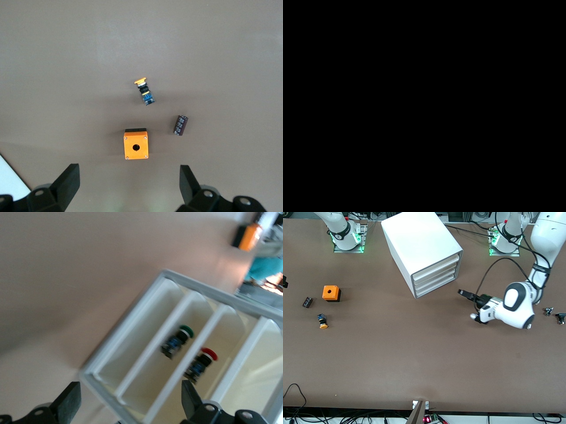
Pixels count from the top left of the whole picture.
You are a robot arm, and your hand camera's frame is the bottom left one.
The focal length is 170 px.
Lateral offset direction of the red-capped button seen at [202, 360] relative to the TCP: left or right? right
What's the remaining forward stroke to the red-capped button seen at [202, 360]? Around 19.6 centimeters to go.
